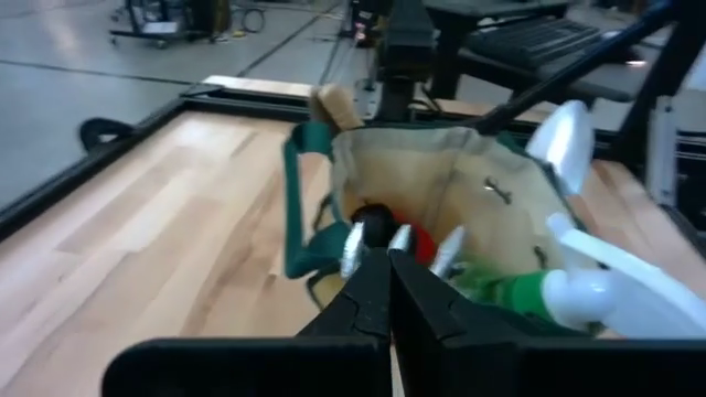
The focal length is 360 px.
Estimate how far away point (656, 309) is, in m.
0.128
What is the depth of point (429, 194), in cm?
30.0
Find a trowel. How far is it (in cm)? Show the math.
Location: (559, 145)
Endpoints: (547, 118), (590, 167)
Apparent span = √((590 - 547)² + (167 - 118)²) = 65 px
True span ≈ 4.5 cm
Depth = focal length · true span / apparent span = 360 · 4.5 / 65 = 24.9 cm
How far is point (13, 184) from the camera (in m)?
1.890
